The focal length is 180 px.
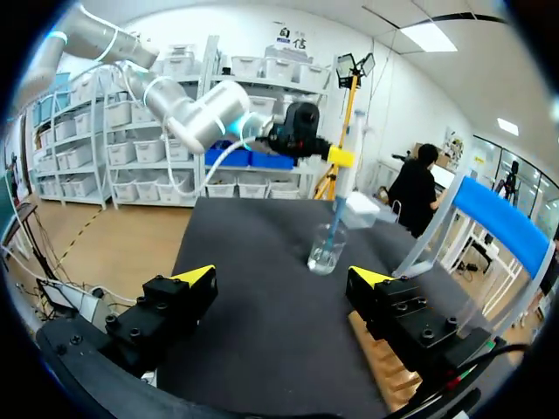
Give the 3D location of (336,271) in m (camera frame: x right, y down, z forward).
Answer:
(0.112, 0.143, 0.359)

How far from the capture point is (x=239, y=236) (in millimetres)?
423

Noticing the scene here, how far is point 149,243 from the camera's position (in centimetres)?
126.7

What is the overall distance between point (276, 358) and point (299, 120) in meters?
0.383

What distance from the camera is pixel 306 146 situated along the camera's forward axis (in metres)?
0.308

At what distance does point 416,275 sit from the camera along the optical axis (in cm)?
34.6

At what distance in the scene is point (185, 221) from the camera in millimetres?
1657

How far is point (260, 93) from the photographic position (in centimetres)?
177.2

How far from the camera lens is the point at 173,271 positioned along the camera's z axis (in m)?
0.288

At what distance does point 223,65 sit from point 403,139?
291.2 cm

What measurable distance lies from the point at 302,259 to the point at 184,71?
73.54 inches

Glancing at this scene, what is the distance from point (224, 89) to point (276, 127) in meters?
0.140

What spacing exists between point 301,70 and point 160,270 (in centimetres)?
206.9

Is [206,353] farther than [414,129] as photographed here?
No

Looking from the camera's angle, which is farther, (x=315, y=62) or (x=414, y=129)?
(x=414, y=129)

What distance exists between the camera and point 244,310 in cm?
25.3

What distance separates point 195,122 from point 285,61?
5.087 ft

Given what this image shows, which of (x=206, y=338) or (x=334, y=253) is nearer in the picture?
(x=206, y=338)

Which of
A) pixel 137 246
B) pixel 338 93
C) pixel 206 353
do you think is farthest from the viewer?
pixel 338 93

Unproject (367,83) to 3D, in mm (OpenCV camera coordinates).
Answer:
(1164, -1674, 1962)

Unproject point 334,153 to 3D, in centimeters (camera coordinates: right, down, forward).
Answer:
(7.9, -7.8, 26.7)

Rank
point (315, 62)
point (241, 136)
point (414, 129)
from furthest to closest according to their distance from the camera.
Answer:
point (414, 129), point (315, 62), point (241, 136)

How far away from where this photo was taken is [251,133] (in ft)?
1.288
